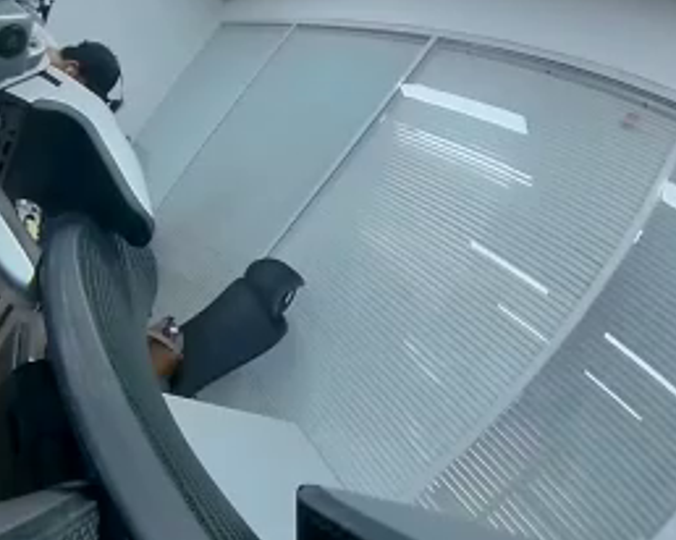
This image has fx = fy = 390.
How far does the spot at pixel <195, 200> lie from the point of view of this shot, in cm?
That's 220.9 cm.
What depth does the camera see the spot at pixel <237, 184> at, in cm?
Roughly 207.5 cm.
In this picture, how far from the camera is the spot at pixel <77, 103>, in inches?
Its depth is about 6.6 in.
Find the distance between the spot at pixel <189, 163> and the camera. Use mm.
The spot at pixel <189, 163> sits about 2412 mm away.
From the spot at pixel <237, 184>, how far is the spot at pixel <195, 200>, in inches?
About 12.7 in apart.
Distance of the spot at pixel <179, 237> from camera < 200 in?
yes
